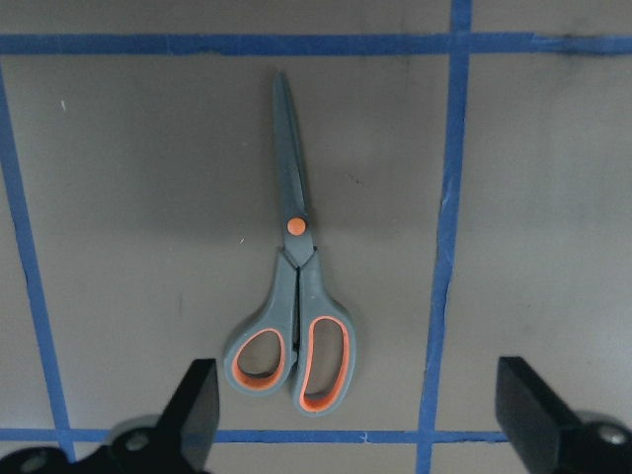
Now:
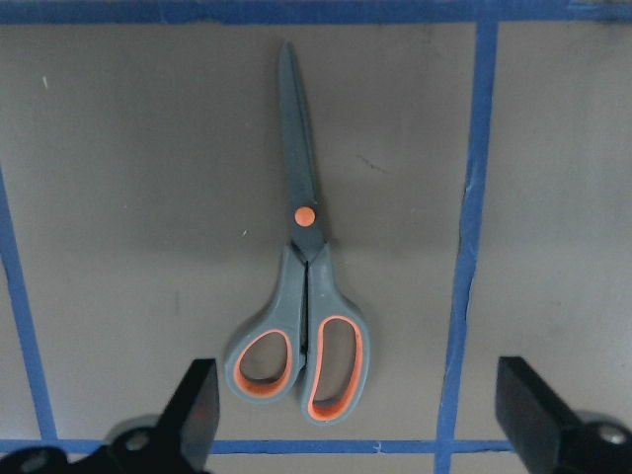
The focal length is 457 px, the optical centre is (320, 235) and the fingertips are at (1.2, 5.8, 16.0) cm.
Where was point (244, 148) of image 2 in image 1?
[242, 165]
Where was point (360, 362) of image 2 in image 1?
[347, 359]
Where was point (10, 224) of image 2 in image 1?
[29, 231]
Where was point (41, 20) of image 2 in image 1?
[61, 51]
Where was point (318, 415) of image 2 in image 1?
[309, 407]
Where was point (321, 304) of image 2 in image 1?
[312, 305]
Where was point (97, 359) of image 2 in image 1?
[107, 355]
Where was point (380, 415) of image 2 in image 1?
[366, 407]
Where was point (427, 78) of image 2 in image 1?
[406, 103]
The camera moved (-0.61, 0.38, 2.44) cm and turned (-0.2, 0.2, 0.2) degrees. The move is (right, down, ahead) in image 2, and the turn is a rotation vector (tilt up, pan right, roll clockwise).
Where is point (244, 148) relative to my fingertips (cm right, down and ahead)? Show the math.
Same point in image 1: (242, 165)
Lens distortion: small
Corrected for the turn = (242, 165) rotated by (0.2, -0.2, -0.2) degrees = (240, 164)
Shift in y = 164 - 148 = 16 px
Pixels from centre = 164 - 235 = -71 px
Depth = (focal length * move down - pixels from centre * move ahead) / shift = (457 * 0.38 - (-71) * 2.44) / 16 = (173.66 - (-173.24)) / 16 = 346.9 / 16 = 21.7 cm
Right of the camera = (x - centre x) * depth / focal length = (244 - 320) * 21.7 / 457 = -3.6 cm
Down from the camera = (y - centre y) * depth / focal length = (148 - 235) * 21.7 / 457 = -4.1 cm
Offset = (right, down, depth) - fingertips = (-3.6, -4.1, 21.7) - (1.2, 5.8, 16.0) = (-4.8, -9.9, 5.7) cm
If I closed now, would that point be between the fingertips? no
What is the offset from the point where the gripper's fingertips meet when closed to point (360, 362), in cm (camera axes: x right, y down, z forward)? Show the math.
Same point in image 1: (347, 359)
Lens distortion: small
Corrected for the turn = (347, 359) rotated by (0.2, -0.2, -0.2) degrees = (346, 357)
Shift in x = 346 - 360 = -14 px
Pixels from centre = 346 - 320 = 26 px
Depth = (focal length * move right - pixels from centre * move ahead) / shift = (457 * (-0.61) - 26 * 2.44) / (-14) = (-278.77 - 63.44) / (-14) = -342.21 / (-14) = 24.4 cm
Right of the camera = (x - centre x) * depth / focal length = (360 - 320) * 24.4 / 457 = 2.1 cm
Down from the camera = (y - centre y) * depth / focal length = (362 - 235) * 24.4 / 457 = 6.8 cm
Offset = (right, down, depth) - fingertips = (2.1, 6.8, 24.4) - (1.2, 5.8, 16.0) = (0.9, 1.0, 8.4) cm
If I closed now, would that point be between the fingertips? no
